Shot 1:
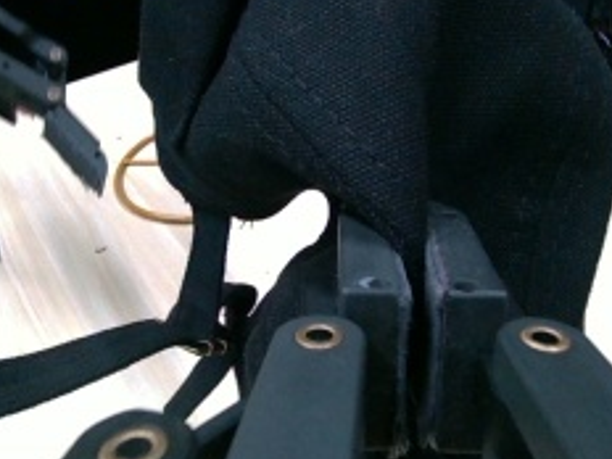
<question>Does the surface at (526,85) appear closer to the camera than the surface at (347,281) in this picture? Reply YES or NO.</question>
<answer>NO</answer>
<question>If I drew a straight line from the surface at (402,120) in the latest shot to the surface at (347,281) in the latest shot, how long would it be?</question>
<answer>2.8 centimeters</answer>
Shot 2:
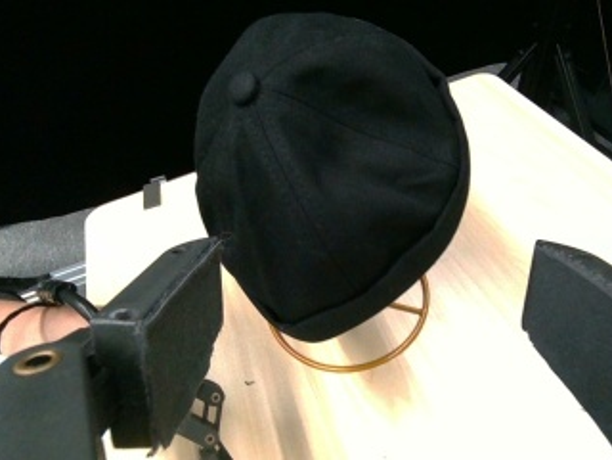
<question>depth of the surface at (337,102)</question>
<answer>20.6 centimeters</answer>
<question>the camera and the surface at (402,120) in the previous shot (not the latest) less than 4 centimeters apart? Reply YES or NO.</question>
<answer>NO</answer>
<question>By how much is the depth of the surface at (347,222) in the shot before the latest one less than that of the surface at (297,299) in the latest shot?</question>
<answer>12.9 centimeters</answer>
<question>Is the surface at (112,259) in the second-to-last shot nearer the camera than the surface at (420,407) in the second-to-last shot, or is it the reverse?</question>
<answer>The surface at (420,407) in the second-to-last shot</answer>
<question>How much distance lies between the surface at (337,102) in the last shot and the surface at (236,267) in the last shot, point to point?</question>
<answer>10.7 centimeters</answer>
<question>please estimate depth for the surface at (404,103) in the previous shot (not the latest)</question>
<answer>8.9 centimeters</answer>
